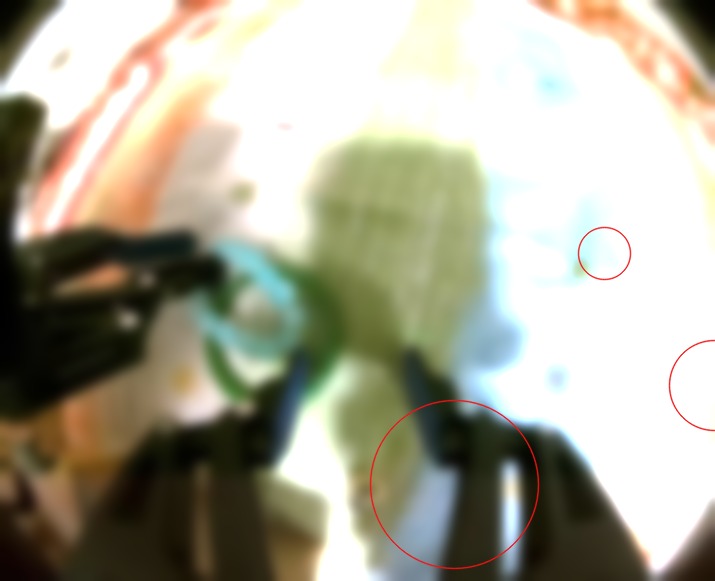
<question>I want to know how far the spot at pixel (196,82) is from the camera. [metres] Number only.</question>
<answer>0.191</answer>
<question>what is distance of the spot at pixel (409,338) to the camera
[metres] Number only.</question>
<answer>0.120</answer>
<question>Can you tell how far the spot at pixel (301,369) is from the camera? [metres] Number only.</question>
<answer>0.106</answer>
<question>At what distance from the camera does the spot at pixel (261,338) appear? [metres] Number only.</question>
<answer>0.127</answer>
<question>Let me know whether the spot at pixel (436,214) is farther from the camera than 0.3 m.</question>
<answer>No.</answer>
